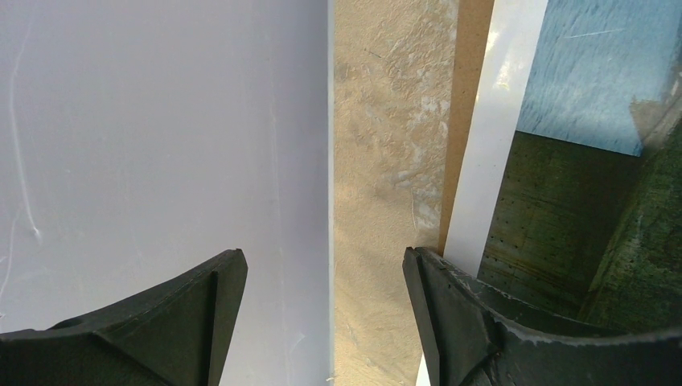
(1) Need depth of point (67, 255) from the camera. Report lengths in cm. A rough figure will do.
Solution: Maybe 15 cm.
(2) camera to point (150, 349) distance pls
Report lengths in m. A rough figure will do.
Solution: Around 0.08 m.
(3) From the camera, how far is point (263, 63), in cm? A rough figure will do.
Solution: Around 18 cm.
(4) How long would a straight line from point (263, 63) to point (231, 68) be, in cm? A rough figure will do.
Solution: They're about 2 cm apart.
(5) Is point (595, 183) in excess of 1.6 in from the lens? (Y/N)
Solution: Y
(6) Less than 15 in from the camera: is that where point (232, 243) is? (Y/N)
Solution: Y
